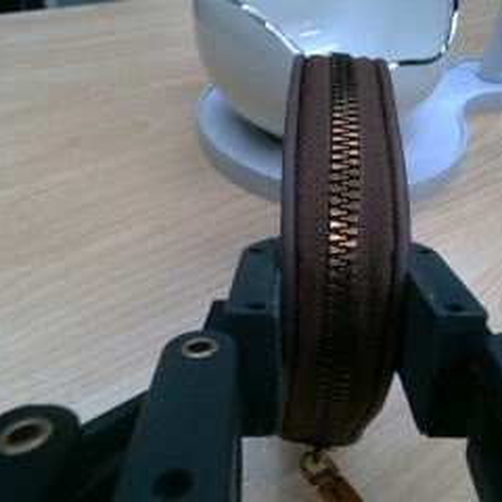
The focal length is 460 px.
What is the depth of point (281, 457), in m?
0.151
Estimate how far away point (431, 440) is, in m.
0.157
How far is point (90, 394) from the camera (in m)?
0.162
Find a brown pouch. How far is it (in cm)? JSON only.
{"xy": [344, 185], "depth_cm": 8.7}
